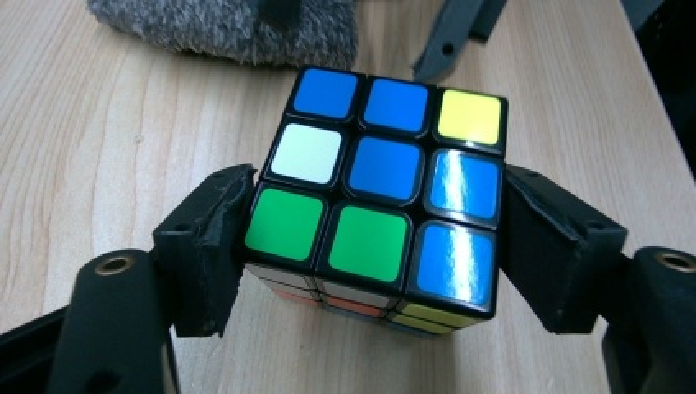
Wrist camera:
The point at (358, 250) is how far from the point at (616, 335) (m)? about 0.045 m
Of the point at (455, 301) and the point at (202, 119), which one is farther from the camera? the point at (202, 119)
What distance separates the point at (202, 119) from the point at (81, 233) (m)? about 0.066 m
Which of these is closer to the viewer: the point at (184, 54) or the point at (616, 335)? the point at (616, 335)
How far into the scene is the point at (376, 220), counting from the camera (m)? about 0.071 m
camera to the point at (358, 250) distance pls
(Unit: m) about 0.069 m
